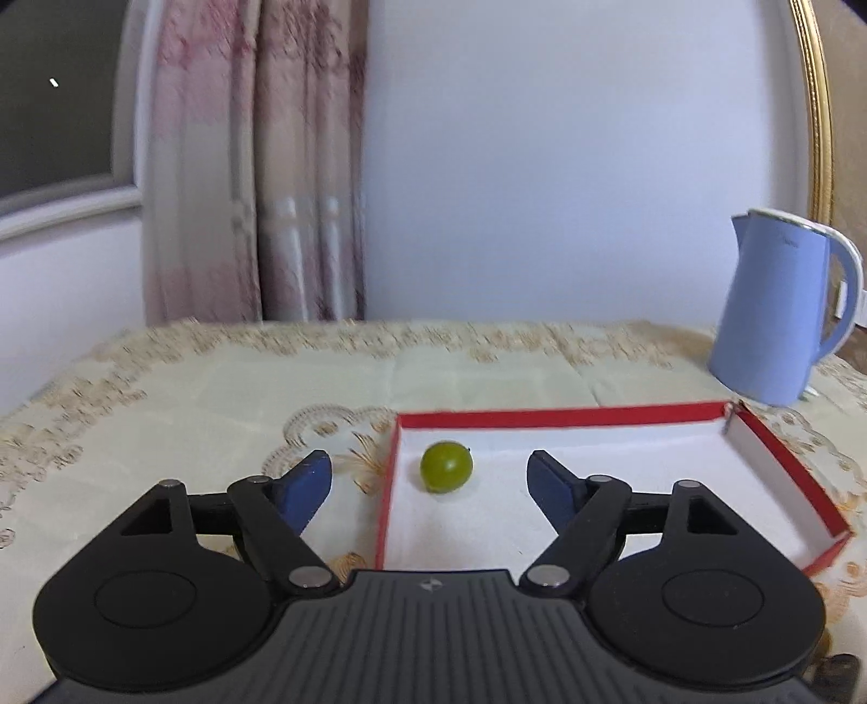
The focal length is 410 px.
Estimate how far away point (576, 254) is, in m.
1.08
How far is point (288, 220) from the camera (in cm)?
79.4
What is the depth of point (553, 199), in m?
1.04
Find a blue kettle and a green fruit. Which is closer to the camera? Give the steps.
Blue kettle: at (769, 343), depth ≈ 36.0 cm
Green fruit: at (447, 463), depth ≈ 25.2 cm
Depths: 25.2 < 36.0
Closer to the camera: green fruit
